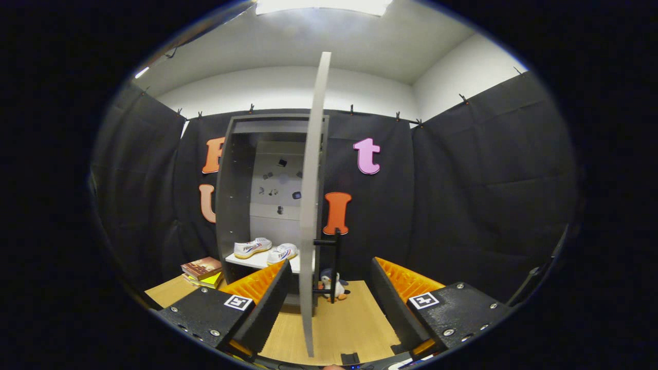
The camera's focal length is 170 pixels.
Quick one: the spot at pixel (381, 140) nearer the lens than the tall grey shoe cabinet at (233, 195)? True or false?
false
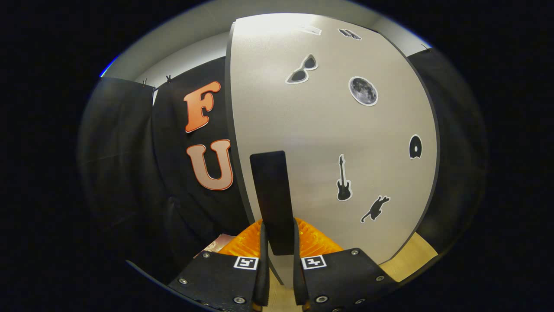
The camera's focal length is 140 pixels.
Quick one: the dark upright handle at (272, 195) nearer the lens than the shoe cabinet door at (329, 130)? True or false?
true
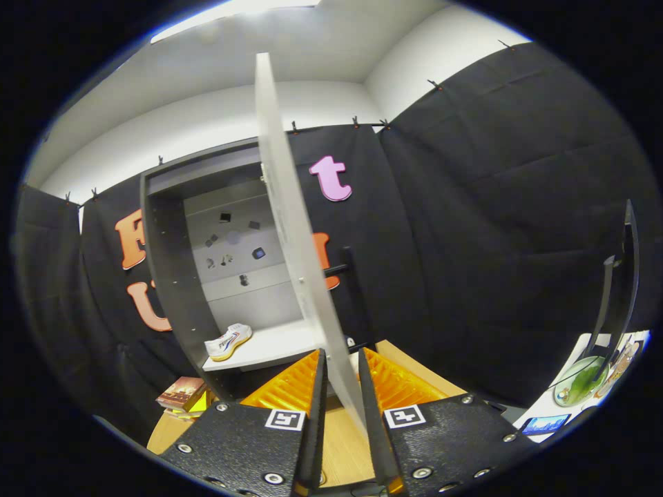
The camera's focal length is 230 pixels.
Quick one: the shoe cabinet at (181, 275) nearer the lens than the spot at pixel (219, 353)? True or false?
false
